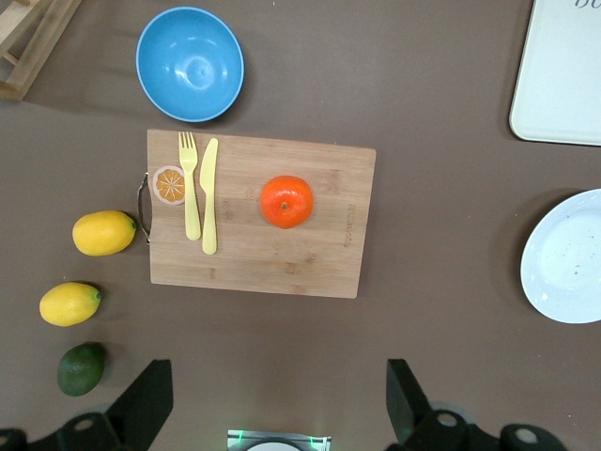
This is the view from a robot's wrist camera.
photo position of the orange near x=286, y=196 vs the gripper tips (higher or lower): Higher.
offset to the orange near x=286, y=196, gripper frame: Left by 1.2 cm, up by 7.7 cm, forward by 32.7 cm.
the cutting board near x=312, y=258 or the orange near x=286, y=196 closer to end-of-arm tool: The orange.
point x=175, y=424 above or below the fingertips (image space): Below.
